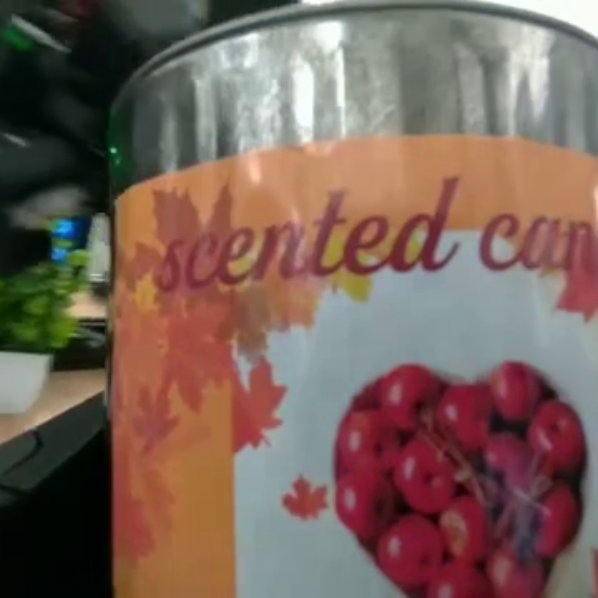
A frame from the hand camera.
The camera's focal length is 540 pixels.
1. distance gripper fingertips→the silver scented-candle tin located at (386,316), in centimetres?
5 cm
